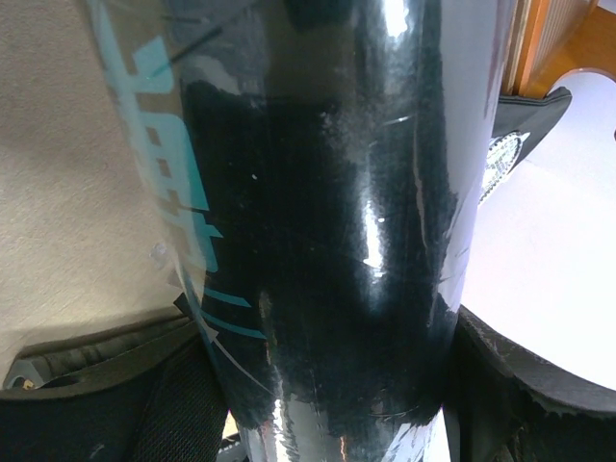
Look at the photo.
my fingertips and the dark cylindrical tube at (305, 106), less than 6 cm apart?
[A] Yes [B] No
[B]
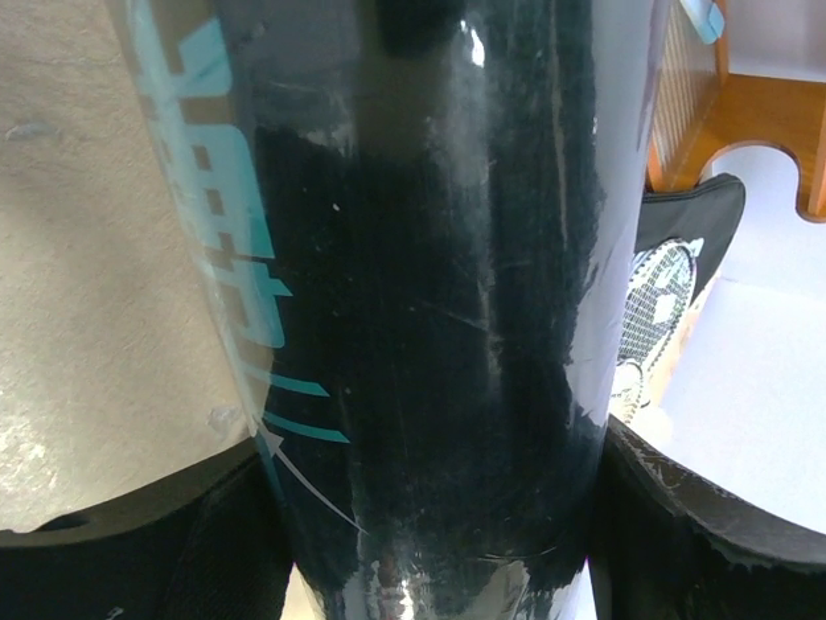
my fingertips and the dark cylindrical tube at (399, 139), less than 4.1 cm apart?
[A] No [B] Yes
[A]
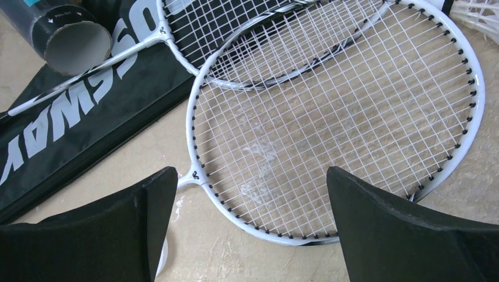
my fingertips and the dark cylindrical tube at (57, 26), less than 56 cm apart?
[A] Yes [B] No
[A]
